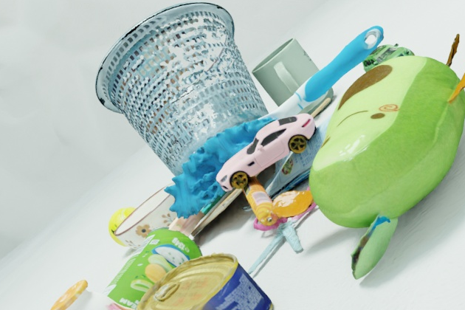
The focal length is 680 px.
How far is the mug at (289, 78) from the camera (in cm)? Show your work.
Opposite edges: (268, 55), (314, 112)
Actual size ≈ 10.7 cm
Apparent size = √((314 − 268)² + (112 − 55)²) = 73 px
Distance from the camera = focal length × actual size / apparent size = 680 × 10.7 / 73 = 99.7 cm
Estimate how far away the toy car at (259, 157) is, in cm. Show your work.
Opposite edges: (216, 180), (313, 119)
Actual size ≈ 12.1 cm
Apparent size = √((313 − 216)² + (180 − 119)²) = 115 px
Distance from the camera = focal length × actual size / apparent size = 680 × 12.1 / 115 = 71.5 cm
